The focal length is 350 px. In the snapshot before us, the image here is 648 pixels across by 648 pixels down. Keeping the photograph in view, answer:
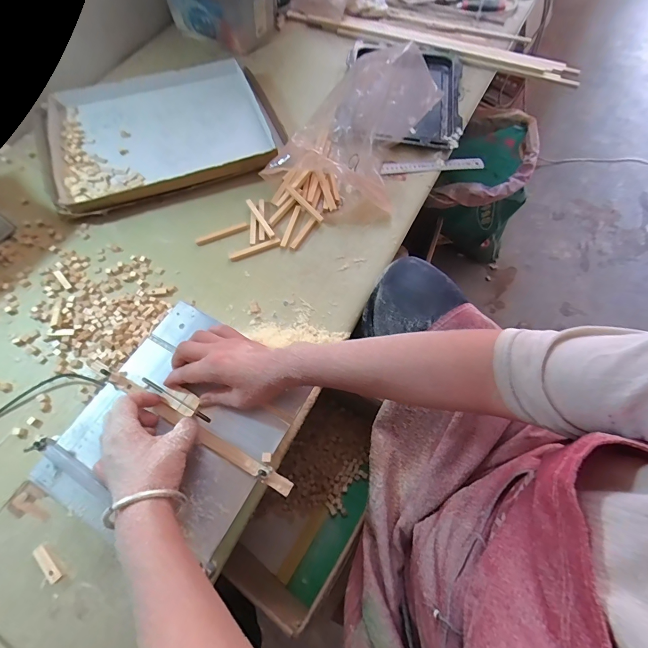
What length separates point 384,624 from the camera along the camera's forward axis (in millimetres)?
374

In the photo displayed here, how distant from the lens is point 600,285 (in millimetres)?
1442

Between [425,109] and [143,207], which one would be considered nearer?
[143,207]

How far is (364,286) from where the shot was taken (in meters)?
0.598

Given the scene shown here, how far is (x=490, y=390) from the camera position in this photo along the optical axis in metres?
0.321

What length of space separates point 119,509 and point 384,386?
0.265 meters

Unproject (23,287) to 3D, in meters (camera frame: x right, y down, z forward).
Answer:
(-0.508, -0.062, 0.586)

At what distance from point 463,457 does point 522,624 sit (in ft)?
0.685

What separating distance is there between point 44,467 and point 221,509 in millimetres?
210

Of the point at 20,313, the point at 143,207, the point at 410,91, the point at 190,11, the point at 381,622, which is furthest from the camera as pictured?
the point at 190,11

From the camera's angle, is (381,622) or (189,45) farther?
(189,45)

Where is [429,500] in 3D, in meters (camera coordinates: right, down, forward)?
(0.127, 0.214, 0.419)

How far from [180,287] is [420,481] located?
0.479 meters

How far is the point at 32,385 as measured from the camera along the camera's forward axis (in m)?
0.520

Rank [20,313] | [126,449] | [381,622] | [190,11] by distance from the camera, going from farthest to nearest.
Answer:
[190,11] → [20,313] → [381,622] → [126,449]

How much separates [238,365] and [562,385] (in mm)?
300

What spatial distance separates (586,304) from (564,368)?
4.698ft

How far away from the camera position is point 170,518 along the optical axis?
0.306 meters

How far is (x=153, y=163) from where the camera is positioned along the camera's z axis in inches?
27.31

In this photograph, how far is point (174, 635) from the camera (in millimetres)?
239

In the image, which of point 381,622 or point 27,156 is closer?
point 381,622

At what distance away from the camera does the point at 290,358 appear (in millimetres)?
380

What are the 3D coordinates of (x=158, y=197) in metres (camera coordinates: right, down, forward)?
(-0.317, -0.244, 0.666)
